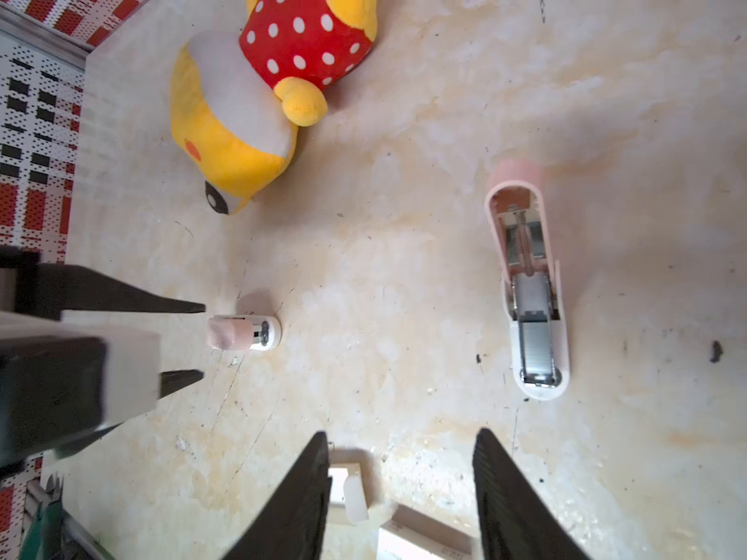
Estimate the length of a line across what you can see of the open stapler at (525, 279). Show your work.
True size: about 2.7 cm
Endpoints: (501, 284), (558, 274)
Apparent size = sqrt((558 - 501)^2 + (284 - 274)^2) = 58 px
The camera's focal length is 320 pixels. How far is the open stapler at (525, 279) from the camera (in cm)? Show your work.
Depth = focal length * true size / apparent size = 320 * 2.7 / 58 = 14.9 cm
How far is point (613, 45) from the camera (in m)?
0.17
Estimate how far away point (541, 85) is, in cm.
18.2
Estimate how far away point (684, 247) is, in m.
0.14
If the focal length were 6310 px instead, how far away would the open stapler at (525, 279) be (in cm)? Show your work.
Depth = focal length * true size / apparent size = 6310 * 2.7 / 58 = 293.7 cm
